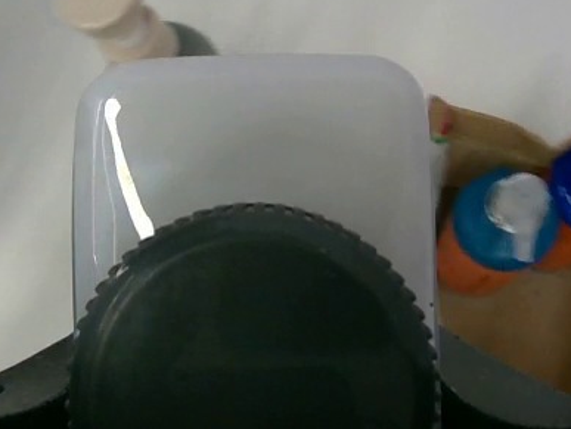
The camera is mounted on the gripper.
The surface at <233, 187> is how far from the camera, in cm? A rough figure will do. Tell me briefly.
9 centimeters, roughly.
Estimate how far from the lens the surface at <204, 127> is. (Unit: cm) A rough figure will do. Tell me briefly.
9 centimeters.
Order the surface at <521, 58> and the surface at <275, 348> by distance to the camera: which is closest? Answer in a sentence.
The surface at <275, 348> sits closer.
Estimate the distance between the camera and the surface at <245, 356>. (Unit: cm) A rough figure will do. Tell me briefly.
Somewhere near 7 centimeters.
Find the distance between the surface at <188, 329> and the camera. (Unit: cm) A rough figure will do. Answer in a sentence.
The depth is 7 centimeters.
